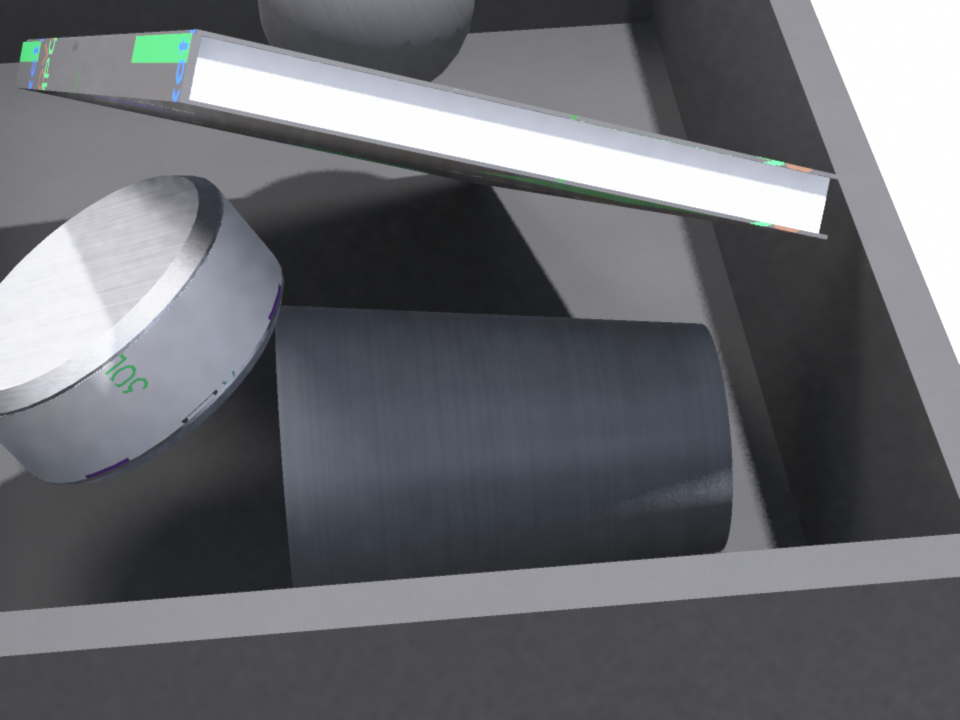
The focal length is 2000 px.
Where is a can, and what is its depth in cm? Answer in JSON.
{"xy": [131, 328], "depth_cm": 47.8}
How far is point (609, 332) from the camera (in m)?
0.52
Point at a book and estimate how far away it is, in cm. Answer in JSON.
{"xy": [420, 126], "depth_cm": 44.1}
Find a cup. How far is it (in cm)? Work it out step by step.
Pixel: (496, 442)
Opposite edges: (281, 447), (727, 412)
Size in the image = √((727 − 281)² + (447 − 412)²) = 447 px
Real size ≈ 11.3 cm
Depth = focal length × real size ÷ size in the image = 2000 × 11.3 ÷ 447 = 50.6 cm
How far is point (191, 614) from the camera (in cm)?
40.0
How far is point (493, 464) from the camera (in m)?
0.50
